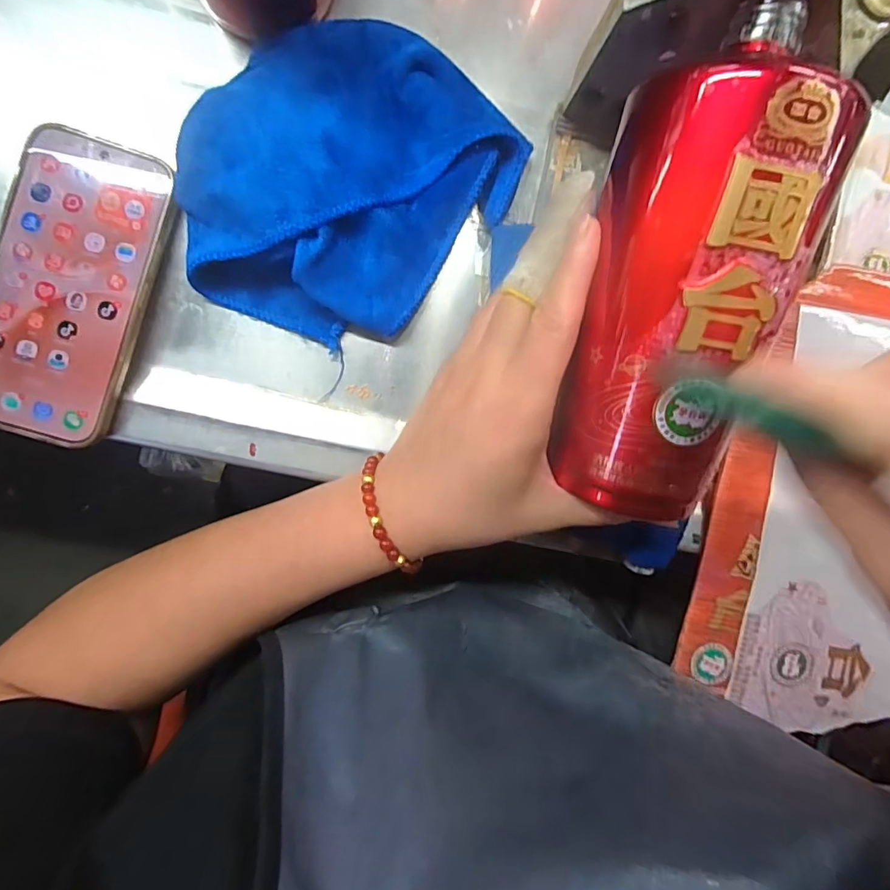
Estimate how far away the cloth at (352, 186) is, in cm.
25.1
